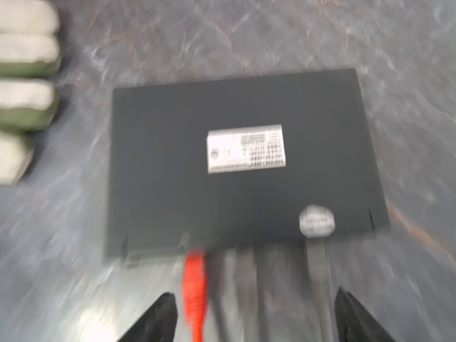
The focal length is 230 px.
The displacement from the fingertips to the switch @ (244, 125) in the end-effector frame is one centimetre left, five centimetres up and eight centimetres forward.
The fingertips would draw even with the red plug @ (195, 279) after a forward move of three centimetres.
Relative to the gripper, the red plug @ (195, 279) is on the left.
